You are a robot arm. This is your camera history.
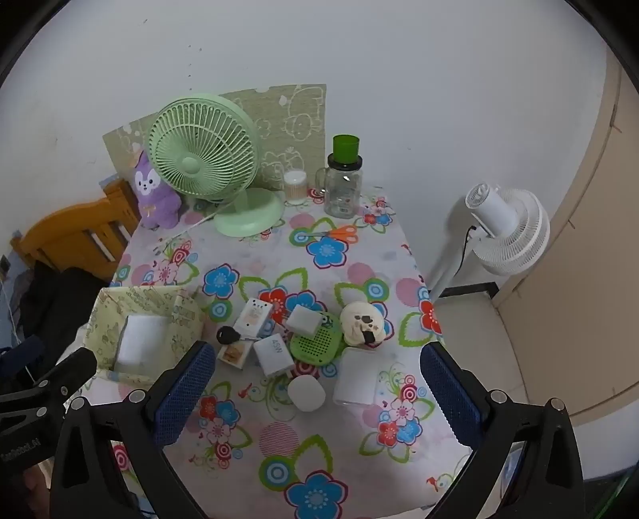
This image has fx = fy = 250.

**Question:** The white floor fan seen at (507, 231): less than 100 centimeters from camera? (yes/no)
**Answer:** yes

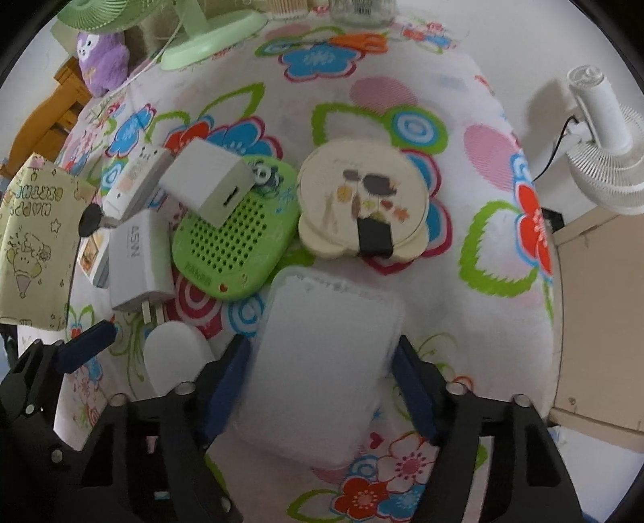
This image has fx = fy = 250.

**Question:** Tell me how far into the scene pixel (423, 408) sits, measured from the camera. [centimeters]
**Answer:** 7.0 centimeters

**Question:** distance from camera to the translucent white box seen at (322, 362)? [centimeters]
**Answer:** 9.7 centimeters

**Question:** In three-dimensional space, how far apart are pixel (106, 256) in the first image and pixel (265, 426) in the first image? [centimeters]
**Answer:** 91.7 centimeters

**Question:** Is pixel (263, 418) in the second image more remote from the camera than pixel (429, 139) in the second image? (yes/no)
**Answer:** no

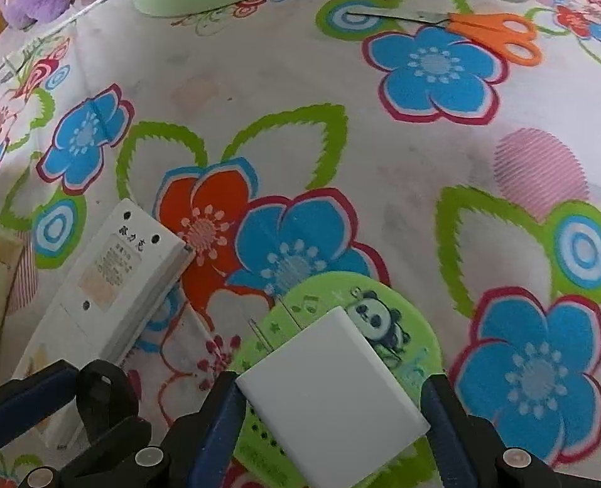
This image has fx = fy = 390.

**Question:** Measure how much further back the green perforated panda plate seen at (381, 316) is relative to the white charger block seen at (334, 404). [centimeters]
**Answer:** 4.6 centimeters

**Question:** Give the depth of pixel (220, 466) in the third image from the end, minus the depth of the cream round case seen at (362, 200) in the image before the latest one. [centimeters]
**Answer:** 13.2 centimeters

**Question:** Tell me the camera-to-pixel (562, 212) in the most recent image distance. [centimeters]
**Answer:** 15.5 centimeters

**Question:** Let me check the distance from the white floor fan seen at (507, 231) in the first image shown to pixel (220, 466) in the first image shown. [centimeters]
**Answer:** 84.6 centimeters

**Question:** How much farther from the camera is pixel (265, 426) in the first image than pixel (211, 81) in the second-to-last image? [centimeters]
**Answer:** 11.6 centimeters

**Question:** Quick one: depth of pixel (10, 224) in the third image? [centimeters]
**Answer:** 21.3 centimeters

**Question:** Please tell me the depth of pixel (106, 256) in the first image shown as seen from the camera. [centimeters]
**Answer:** 71.3 centimeters

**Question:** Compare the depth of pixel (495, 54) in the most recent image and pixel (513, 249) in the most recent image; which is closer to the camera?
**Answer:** pixel (513, 249) in the most recent image

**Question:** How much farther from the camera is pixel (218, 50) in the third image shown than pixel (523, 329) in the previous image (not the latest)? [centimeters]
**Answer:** 11.6 centimeters

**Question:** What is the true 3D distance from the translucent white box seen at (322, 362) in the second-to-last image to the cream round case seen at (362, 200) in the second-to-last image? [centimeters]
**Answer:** 8.2 centimeters

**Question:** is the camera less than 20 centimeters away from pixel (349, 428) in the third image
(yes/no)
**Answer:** yes

